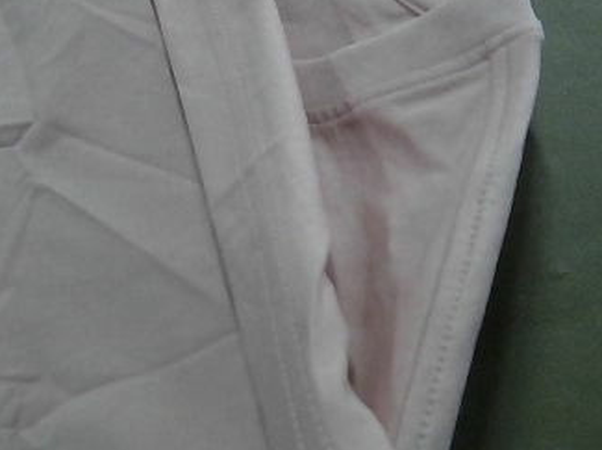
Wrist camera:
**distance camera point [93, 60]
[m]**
0.273

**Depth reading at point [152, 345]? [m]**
0.240

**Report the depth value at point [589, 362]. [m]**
0.212

